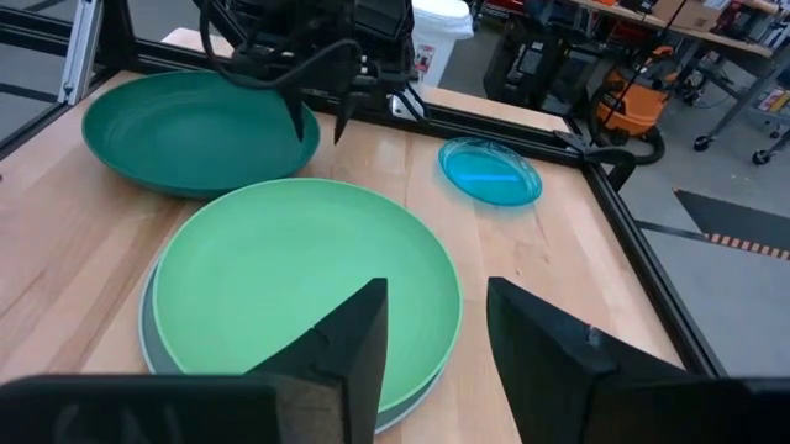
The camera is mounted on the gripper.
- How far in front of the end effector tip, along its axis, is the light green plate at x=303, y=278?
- 23.3 centimetres.
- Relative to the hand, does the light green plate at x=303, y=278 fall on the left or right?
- Left.
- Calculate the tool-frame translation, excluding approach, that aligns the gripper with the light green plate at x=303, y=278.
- 9.7 centimetres to the left and 12.0 centimetres down.
